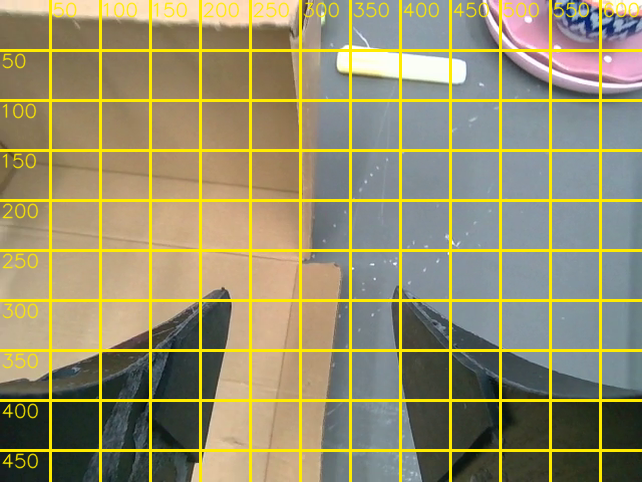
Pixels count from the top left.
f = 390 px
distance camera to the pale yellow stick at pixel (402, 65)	35.6 centimeters
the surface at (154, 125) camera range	26.0 centimeters
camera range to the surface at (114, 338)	27.9 centimeters
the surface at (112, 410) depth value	6.3 centimeters
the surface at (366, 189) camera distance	32.4 centimeters
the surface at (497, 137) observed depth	34.4 centimeters
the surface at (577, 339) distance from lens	28.1 centimeters
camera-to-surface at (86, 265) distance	30.0 centimeters
